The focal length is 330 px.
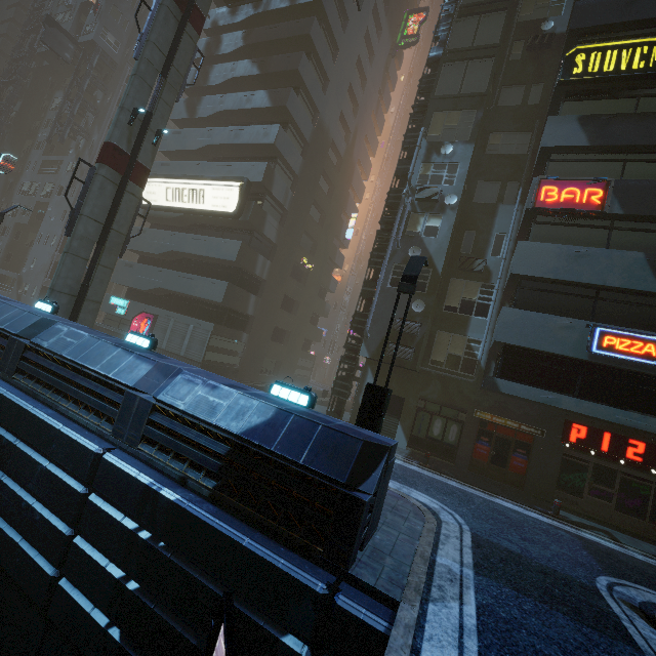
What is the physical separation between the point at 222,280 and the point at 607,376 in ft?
74.0

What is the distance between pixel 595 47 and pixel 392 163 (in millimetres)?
46344

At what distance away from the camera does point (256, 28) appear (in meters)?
26.7

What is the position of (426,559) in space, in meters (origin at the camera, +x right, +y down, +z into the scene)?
(1.99, 4.66, 6.61)

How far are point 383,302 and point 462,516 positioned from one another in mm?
10373

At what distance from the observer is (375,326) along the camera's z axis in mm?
17312

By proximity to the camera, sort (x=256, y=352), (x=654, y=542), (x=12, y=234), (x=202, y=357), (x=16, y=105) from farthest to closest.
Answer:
(x=16, y=105), (x=12, y=234), (x=256, y=352), (x=202, y=357), (x=654, y=542)

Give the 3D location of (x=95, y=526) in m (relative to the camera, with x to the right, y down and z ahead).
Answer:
(-5.08, 4.34, 7.18)

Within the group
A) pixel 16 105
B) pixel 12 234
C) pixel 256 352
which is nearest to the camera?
pixel 256 352

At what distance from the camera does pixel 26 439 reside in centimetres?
868

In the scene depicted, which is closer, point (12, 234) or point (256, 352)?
point (256, 352)

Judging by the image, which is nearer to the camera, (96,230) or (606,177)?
(606,177)

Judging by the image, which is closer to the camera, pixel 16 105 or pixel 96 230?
pixel 96 230

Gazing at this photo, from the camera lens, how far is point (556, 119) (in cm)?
1459

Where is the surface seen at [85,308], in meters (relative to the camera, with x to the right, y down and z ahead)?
(-11.50, -0.95, 15.56)

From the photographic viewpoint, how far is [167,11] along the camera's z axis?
15.9 metres

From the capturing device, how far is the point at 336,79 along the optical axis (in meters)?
28.8

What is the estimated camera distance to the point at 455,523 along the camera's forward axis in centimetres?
903

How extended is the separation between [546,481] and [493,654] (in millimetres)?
12563

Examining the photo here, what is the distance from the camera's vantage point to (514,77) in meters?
18.8

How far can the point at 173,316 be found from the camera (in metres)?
23.6

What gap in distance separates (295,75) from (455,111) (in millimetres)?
13371

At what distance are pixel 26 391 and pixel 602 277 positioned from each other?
20.3m
